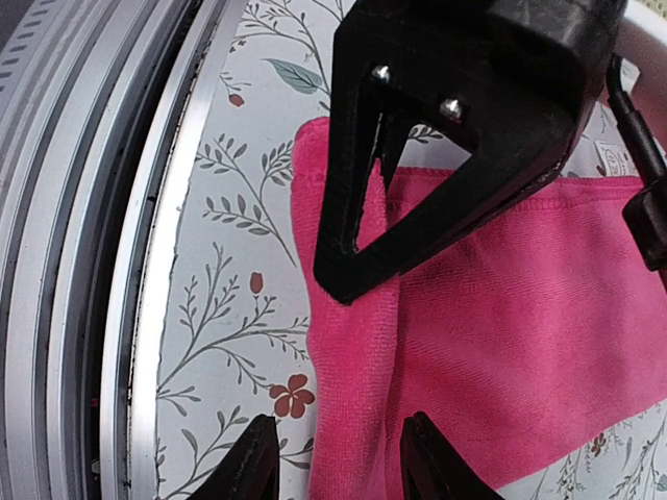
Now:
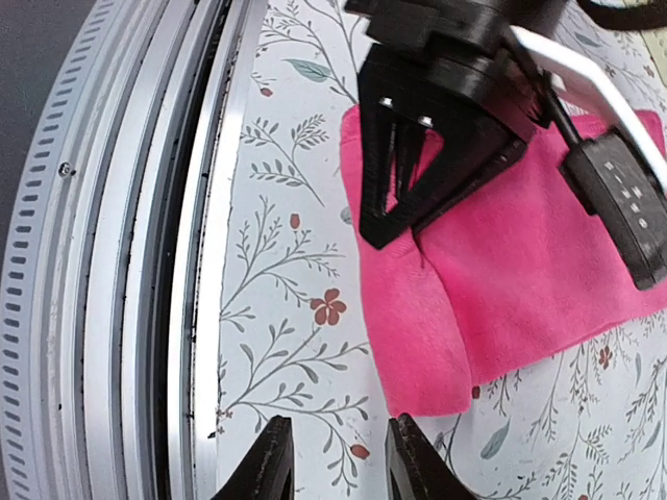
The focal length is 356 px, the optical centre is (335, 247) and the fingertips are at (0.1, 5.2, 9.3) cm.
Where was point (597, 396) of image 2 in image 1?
[584, 484]
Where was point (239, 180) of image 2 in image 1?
[188, 219]
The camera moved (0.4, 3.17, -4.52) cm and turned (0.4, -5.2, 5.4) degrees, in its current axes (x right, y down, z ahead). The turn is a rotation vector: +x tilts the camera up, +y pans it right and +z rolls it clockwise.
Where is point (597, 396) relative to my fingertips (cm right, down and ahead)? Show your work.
Match in image 1: (584, 484)
Lens distortion: too large to triangulate
Estimated depth ≈ 17.3 cm
Right of the camera ≈ 17.0 cm
Down from the camera ≈ 9.7 cm
From the fingertips = (right, down, depth) - fingertips = (17.0, 9.7, 17.3) - (0.1, 5.2, 9.3) = (16.9, 4.5, 8.0) cm
Between the fingers? no
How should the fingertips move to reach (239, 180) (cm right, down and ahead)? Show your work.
Match in image 1: (188, 219)
Lens distortion: small
Without the rotation = (188, 219) rotated by (-0.4, 5.2, -5.4) degrees = (223, 234)
Shift in y = 234 - 180 = 54 px
Pixels from centre = 234 - 247 = -13 px
Depth = (focal length * move down - pixels from centre * move ahead) / shift = (356 * 3.17 - (-13) * (-4.52)) / 54 = (1128.52 - 58.76) / 54 = 1069.76 / 54 = 19.8 cm
Right of the camera ≈ -5.5 cm
Down from the camera ≈ -3.9 cm
From the fingertips = (right, down, depth) - fingertips = (-5.5, -3.9, 19.8) - (0.1, 5.2, 9.3) = (-5.6, -9.1, 10.5) cm
Between the fingers? no
